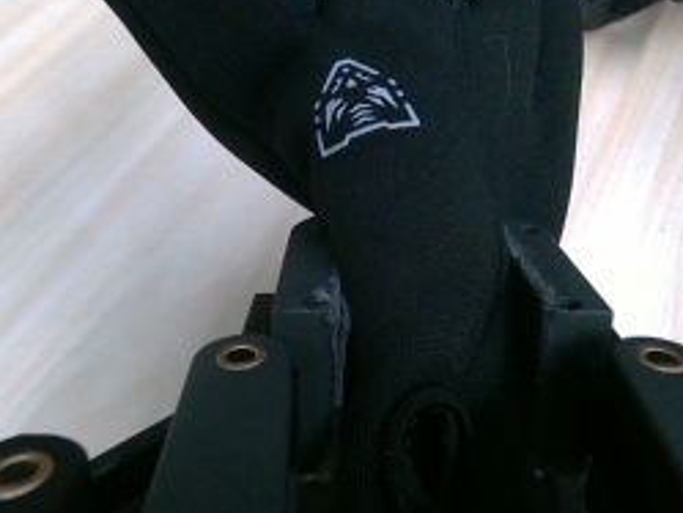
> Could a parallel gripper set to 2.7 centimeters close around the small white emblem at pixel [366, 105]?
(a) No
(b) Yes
(b) Yes
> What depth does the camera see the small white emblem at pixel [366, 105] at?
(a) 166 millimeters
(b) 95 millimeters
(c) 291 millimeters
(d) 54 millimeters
(b) 95 millimeters
